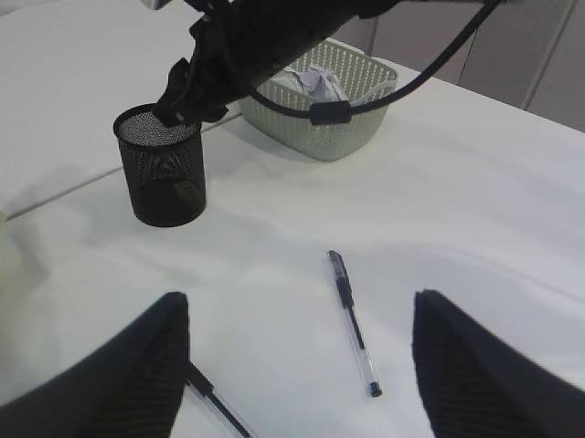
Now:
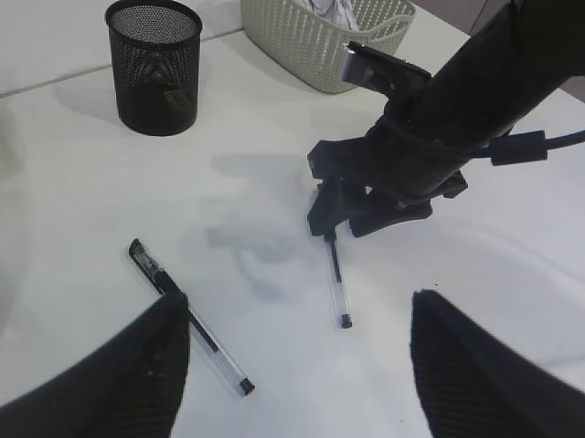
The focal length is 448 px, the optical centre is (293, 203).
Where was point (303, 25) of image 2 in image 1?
[295, 104]
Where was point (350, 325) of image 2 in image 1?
[380, 393]
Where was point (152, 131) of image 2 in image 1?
[166, 223]
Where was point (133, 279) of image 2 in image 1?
hidden
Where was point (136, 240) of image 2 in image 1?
hidden
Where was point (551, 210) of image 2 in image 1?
[568, 244]
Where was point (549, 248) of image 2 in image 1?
[573, 284]
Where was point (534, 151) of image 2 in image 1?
moved
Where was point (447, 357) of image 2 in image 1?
on the gripper
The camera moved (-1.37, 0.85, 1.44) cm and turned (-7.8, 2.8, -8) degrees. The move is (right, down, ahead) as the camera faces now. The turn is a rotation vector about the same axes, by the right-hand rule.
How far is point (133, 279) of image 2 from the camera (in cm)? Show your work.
In image 1: hidden, so can't triangulate
Depth by eye: about 34.8 cm
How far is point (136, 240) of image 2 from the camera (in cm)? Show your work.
In image 1: hidden, so can't triangulate
Depth by eye: about 36.2 cm
